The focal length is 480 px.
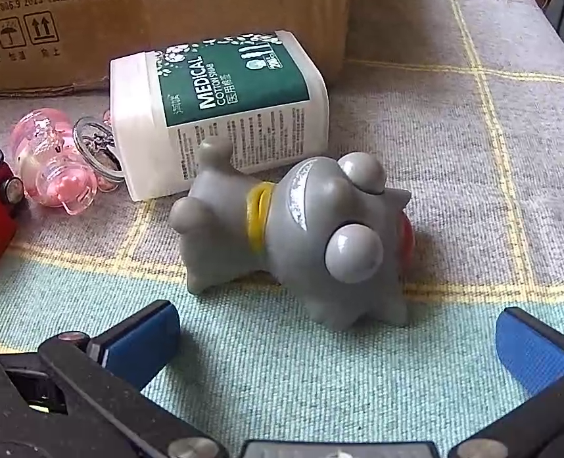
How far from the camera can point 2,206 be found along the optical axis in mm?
179

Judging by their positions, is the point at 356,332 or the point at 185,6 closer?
the point at 356,332

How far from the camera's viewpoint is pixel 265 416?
13.5 cm

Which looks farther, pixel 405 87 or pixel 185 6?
pixel 405 87

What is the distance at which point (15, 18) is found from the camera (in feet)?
0.732

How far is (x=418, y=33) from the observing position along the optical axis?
288mm

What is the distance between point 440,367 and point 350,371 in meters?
0.028

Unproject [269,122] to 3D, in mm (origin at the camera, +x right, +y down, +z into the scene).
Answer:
(-5, -39, 178)

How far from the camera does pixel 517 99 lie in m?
0.233

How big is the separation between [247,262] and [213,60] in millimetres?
86

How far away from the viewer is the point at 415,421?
0.425 ft

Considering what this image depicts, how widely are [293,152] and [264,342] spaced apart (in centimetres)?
7.8

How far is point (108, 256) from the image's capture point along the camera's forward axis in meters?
0.179

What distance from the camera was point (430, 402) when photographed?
0.133 m

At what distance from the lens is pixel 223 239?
0.490ft

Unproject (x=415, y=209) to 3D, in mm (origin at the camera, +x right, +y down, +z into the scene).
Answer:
(52, -7, 185)

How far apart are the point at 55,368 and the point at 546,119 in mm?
239

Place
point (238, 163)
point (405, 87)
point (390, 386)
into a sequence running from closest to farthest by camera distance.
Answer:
point (390, 386) < point (238, 163) < point (405, 87)

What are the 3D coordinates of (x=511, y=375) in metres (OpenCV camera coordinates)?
(0.063, 0.042, 0.123)

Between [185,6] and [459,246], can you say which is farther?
[185,6]

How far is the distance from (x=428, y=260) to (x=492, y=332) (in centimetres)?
3.5

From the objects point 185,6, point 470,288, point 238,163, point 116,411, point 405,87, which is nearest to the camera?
point 116,411

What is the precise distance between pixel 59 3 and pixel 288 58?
0.432 ft
